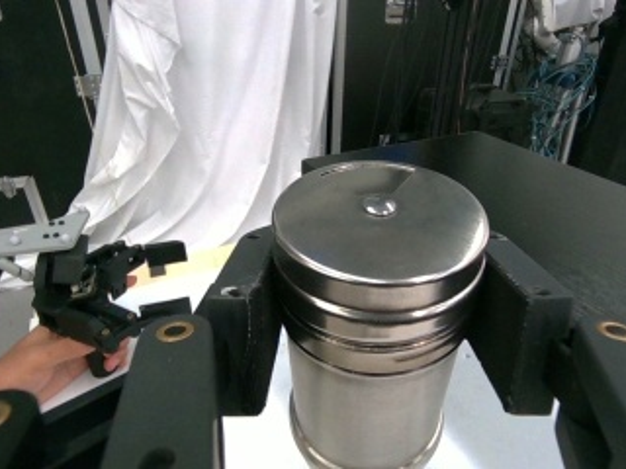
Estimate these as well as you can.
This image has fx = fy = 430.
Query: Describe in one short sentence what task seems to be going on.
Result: A gripper seems to be grasping a metal canister by its top, while a hand holds a second gripper nearby.
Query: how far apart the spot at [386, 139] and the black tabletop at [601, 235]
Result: Around 198 centimeters
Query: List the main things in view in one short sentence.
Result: A silver metal canister, black gripper jaws, a hand holding another black gripper, a white curtain, a black tabletop and some blue cables are in view.
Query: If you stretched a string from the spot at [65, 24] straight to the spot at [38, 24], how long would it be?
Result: Around 8 centimeters
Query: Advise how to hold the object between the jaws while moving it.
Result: Keep it upright and grip firmly.
